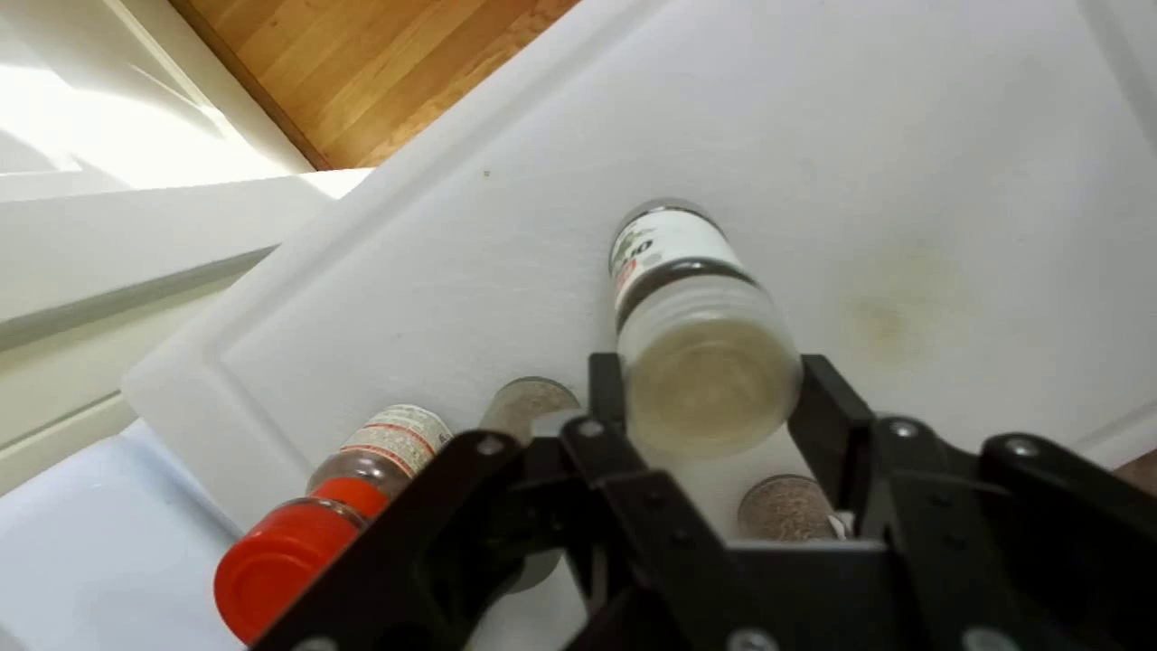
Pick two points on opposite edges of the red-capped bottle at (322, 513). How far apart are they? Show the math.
Actual size ≈ 11.0 cm
Edge pixels: (221, 617), (424, 410)
Apparent size = √((424 - 221)² + (617 - 410)²) = 290 px
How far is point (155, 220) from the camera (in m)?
0.594
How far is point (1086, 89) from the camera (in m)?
0.246
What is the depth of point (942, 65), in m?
0.248
